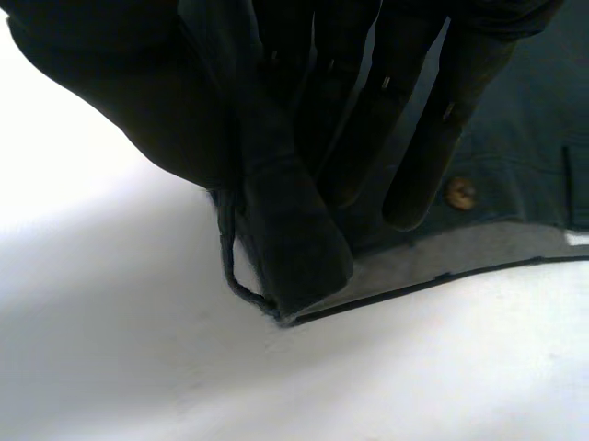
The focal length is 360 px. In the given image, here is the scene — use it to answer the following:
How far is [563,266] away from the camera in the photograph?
213 mm

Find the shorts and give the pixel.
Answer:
(515, 156)

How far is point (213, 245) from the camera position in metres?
0.183

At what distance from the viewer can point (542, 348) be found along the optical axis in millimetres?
204

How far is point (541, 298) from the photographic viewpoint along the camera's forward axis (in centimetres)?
20.9

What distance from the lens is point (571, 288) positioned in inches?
8.32

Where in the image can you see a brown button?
(457, 194)

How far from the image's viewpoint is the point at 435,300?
19.6 centimetres

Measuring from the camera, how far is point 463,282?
20.0 centimetres
